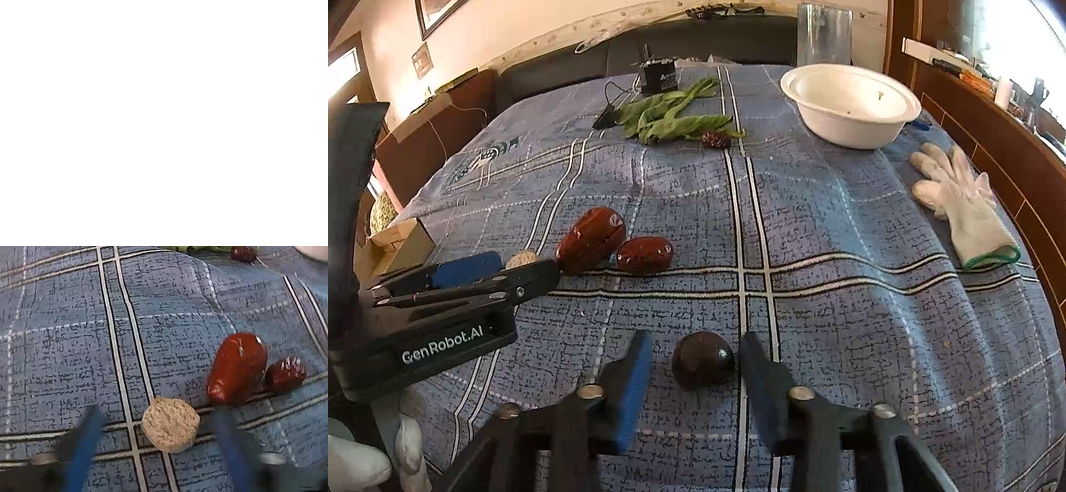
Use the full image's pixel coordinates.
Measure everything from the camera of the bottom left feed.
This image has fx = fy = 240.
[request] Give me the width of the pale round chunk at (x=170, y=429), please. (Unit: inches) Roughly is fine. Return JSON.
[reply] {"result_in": 1}
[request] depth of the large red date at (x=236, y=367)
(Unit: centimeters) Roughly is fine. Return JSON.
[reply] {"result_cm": 12}
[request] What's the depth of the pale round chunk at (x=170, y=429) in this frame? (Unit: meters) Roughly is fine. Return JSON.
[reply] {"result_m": 0.11}
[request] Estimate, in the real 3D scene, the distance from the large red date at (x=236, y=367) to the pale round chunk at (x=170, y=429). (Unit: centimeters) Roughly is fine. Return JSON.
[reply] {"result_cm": 5}
